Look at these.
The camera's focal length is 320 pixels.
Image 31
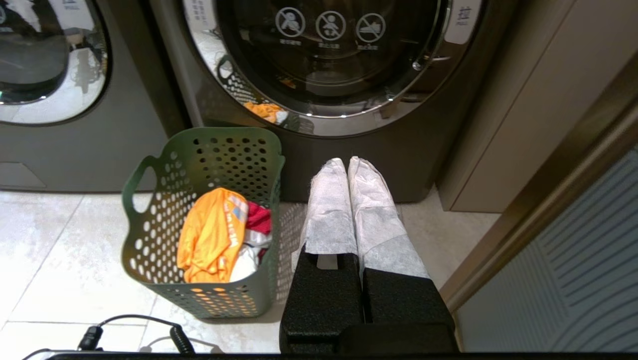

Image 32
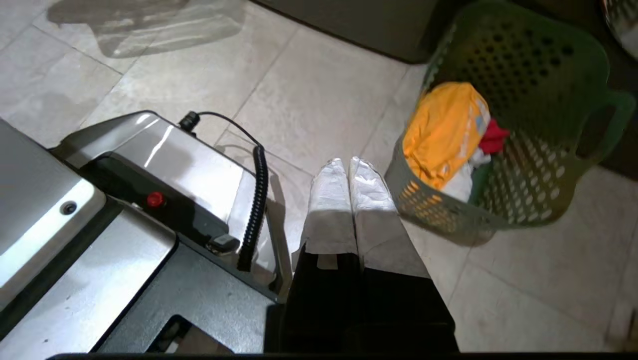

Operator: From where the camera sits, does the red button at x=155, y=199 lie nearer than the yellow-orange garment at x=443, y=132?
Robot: yes
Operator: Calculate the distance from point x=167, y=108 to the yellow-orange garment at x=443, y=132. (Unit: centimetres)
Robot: 65.8 cm
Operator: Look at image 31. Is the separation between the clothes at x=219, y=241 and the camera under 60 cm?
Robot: no
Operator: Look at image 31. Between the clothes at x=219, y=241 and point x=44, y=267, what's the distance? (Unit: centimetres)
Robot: Around 48.0 cm.
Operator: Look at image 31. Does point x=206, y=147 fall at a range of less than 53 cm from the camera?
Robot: no
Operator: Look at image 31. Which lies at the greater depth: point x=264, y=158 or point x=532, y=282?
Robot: Point x=264, y=158 is the farther one.
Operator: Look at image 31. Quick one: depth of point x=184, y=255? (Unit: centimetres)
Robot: Depth: 73.9 cm.
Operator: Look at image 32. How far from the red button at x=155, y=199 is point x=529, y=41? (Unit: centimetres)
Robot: approx 68.9 cm
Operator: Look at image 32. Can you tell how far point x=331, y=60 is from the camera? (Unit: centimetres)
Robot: The camera is 86.3 cm from point x=331, y=60.
